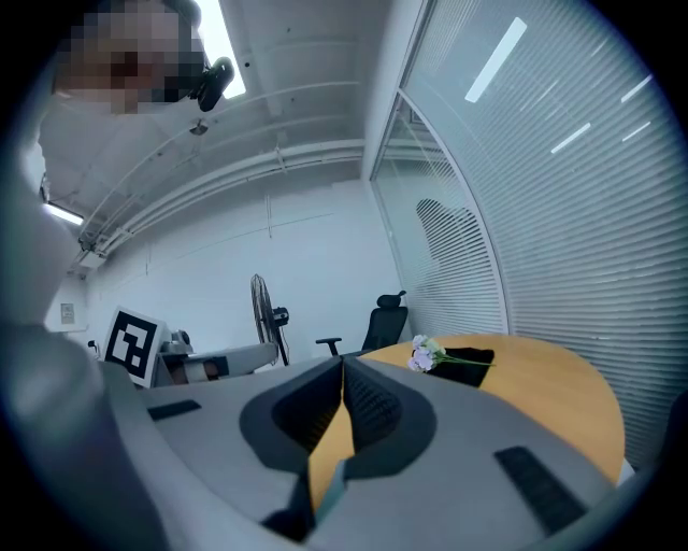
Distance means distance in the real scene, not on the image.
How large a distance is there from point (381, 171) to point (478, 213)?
1.316 metres

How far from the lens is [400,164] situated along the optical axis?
118.0 centimetres

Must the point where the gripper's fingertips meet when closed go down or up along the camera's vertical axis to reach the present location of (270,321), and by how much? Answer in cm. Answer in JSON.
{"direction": "down", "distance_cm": 34.5}

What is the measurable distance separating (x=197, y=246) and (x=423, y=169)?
2.847m

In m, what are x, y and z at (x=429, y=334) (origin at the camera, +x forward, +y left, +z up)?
(1.293, -0.744, -0.530)

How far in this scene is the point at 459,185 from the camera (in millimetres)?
685

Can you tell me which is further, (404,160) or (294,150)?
(294,150)

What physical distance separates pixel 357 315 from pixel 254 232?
1.687 metres

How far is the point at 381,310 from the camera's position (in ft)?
5.075

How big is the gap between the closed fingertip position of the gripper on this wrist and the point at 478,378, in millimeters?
550

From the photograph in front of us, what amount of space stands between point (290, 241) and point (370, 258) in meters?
1.006

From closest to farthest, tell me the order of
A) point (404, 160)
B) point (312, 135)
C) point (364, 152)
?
point (404, 160) → point (364, 152) → point (312, 135)

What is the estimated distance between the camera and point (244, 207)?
1.963m

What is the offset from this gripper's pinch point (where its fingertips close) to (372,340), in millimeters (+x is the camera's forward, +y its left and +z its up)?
(1336, -258, -569)

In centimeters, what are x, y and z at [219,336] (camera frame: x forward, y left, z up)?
(167.9, 161.5, -79.0)

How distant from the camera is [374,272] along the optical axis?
188.1 cm

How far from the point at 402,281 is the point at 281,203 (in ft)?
6.068

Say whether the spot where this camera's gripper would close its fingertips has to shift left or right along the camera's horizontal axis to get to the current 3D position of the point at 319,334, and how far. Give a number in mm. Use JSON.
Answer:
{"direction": "left", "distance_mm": 293}

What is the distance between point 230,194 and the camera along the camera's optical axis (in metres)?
1.981

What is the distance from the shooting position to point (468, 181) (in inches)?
24.41

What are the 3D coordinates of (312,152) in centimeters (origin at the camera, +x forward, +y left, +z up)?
(165.3, 40.6, 148.1)

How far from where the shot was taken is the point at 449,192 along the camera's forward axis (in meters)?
0.771

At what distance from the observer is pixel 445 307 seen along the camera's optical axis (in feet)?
3.382

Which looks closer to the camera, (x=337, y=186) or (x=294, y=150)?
(x=294, y=150)

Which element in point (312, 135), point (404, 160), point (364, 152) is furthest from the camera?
point (312, 135)

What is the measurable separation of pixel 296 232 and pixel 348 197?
85.8cm

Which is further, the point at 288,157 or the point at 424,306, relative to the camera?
the point at 288,157
